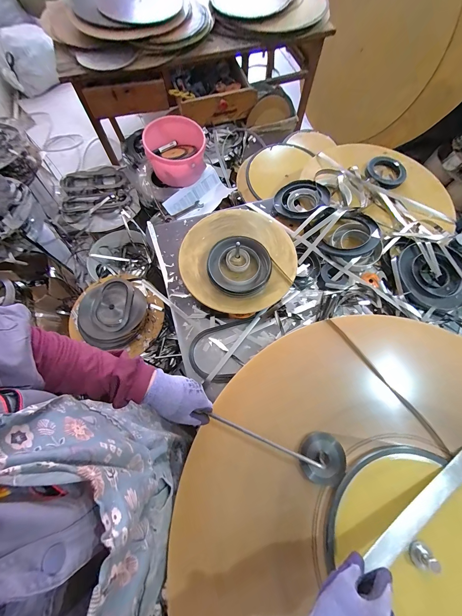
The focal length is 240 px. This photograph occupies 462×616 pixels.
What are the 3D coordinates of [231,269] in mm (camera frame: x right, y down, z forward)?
(1, -92, 572)

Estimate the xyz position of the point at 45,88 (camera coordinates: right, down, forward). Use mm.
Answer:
(-1138, -1348, 1452)

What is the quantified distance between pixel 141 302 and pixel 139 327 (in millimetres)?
107

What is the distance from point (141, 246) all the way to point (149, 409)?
0.81 m

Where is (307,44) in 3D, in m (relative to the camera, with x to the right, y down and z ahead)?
(0.354, -1.223, 1.096)

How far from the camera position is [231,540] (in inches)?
15.89

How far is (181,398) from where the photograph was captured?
14.87 inches

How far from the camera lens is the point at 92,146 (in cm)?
154.9

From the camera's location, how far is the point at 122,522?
188mm

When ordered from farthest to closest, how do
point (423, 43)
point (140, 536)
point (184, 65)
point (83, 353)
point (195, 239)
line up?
1. point (423, 43)
2. point (184, 65)
3. point (195, 239)
4. point (83, 353)
5. point (140, 536)

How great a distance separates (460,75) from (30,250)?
7.644 ft

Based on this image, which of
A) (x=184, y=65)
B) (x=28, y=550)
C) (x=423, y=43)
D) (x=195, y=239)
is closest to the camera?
(x=28, y=550)

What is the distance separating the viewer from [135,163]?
1.13 m

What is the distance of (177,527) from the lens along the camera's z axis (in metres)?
0.41

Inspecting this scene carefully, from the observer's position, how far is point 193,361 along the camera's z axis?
536 mm

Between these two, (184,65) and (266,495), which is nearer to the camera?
(266,495)

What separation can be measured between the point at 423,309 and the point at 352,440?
369 millimetres

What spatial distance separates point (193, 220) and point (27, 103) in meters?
1.84

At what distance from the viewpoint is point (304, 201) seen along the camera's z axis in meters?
0.71

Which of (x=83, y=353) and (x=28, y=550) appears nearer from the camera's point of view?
(x=28, y=550)

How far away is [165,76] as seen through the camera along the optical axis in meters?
0.96

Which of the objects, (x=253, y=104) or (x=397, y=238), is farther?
(x=253, y=104)

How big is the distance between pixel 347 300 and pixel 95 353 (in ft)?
1.85
